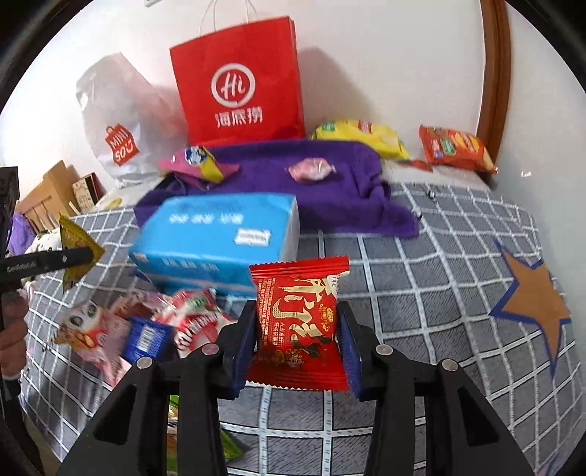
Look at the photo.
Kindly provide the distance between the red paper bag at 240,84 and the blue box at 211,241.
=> 312 mm
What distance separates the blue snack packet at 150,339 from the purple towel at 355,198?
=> 266 mm
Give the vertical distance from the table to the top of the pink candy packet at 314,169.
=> 34 mm
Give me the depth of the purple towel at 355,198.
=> 271 mm
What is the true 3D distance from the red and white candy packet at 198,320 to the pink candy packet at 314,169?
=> 245 mm
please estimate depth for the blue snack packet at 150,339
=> 142 mm
